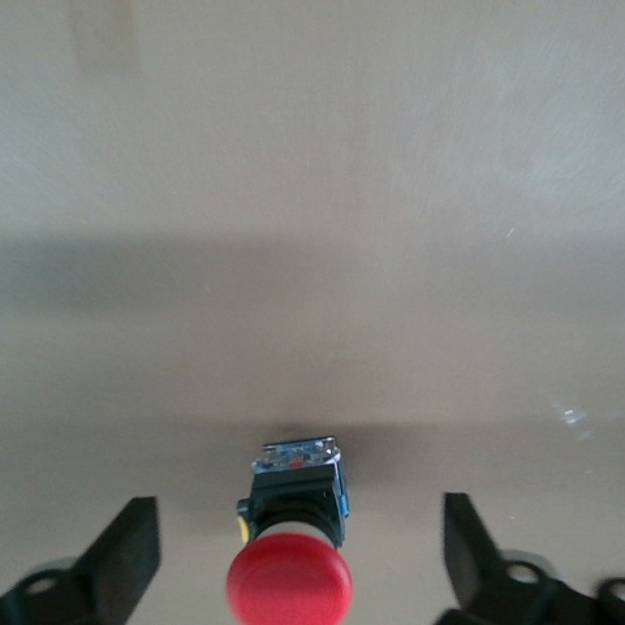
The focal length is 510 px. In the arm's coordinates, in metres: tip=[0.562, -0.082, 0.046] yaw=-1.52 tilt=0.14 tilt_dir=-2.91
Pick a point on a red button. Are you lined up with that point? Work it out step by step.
Red button: at (288, 578)
Spot straight below the gripper: (303, 508)
Error right in the picture ~ -0.004 m
Error up in the picture ~ -0.012 m
Picture right, in the arm's axes = (cos(yaw), sin(yaw)) = (cos(-1.52), sin(-1.52)) = (0.051, -0.999)
Picture up, in the arm's axes = (-sin(yaw), cos(yaw)) = (0.999, 0.051)
Move = error right * picture right + error up * picture up = -0.004 * (0.051, -0.999) + (-0.012) * (0.999, 0.051) = (-0.012, 0.003) m
Goal = tip + move = (0.562, -0.082) + (-0.012, 0.003) = (0.550, -0.079) m
Distance to move = sqrt((-0.012)**2 + 0.003**2) = 0.012 m
Lined up (within 0.02 m)? 0.012 < 0.02, so yes
